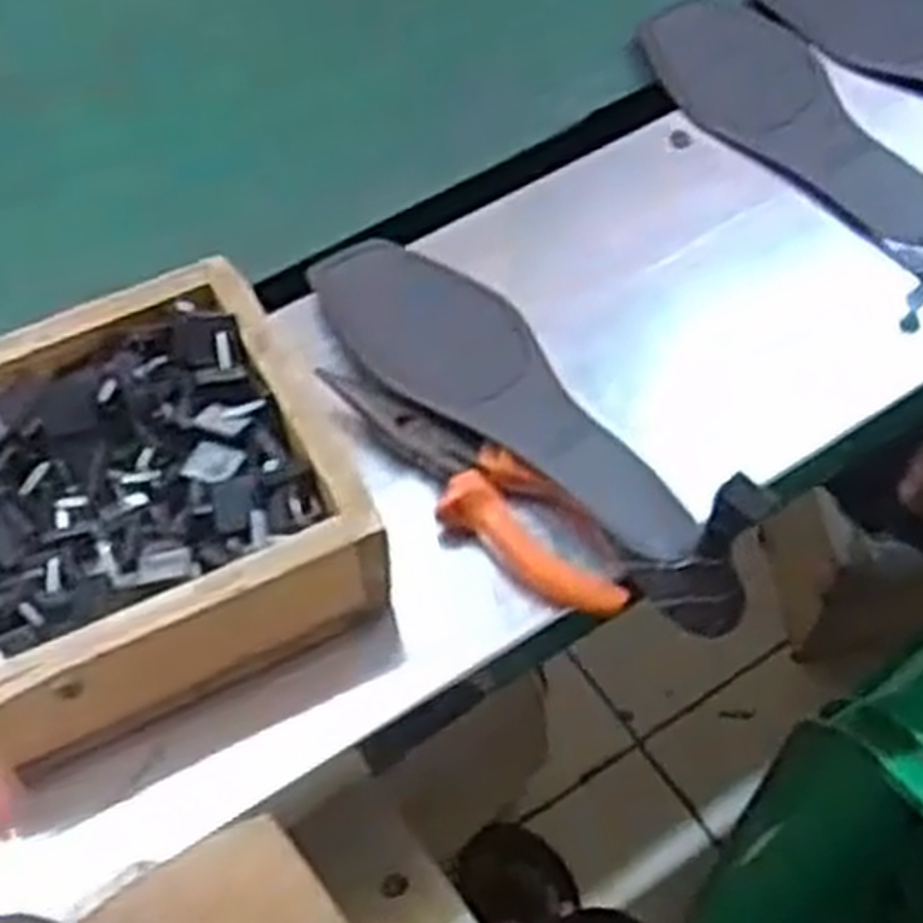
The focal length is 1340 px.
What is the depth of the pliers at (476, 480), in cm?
54.6
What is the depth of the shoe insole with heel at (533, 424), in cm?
55.6
